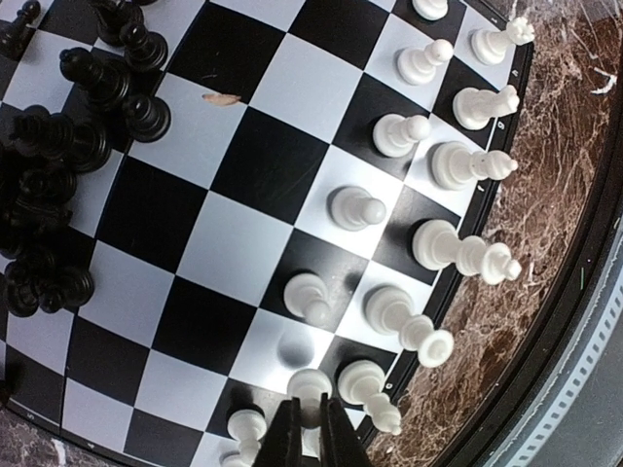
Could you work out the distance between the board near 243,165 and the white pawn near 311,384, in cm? 7.6 centimeters.
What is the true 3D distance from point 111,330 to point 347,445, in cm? 9.2 centimeters.
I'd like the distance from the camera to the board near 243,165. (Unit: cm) 10.9 centimeters.
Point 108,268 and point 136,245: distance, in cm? 1.4 centimeters.
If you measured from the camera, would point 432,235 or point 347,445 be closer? Point 347,445.
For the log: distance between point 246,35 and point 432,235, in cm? 9.8 centimeters.
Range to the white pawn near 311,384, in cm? 10.3 centimeters.
